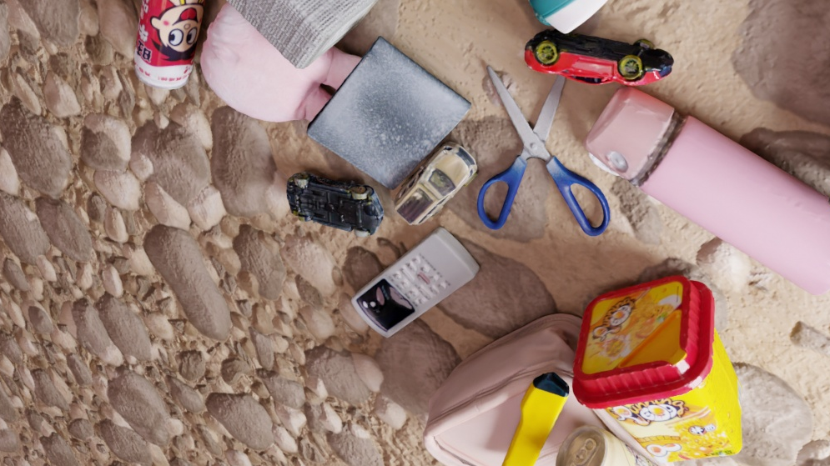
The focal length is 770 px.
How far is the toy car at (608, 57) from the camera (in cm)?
55.9
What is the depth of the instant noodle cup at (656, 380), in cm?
62.9
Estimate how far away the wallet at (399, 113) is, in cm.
65.7
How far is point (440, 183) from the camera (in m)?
0.661
